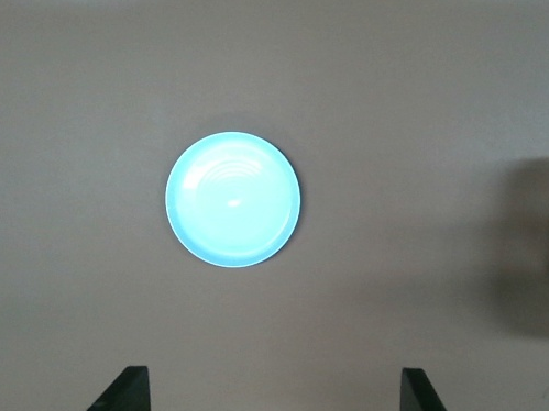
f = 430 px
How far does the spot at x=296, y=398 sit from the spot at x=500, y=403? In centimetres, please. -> 29.7 cm
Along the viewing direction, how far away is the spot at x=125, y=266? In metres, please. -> 0.627 m
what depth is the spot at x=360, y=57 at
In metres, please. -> 0.586 m
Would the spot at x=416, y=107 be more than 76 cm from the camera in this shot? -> nope
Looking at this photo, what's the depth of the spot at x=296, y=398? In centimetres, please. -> 60.9 cm
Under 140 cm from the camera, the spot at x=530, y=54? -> yep
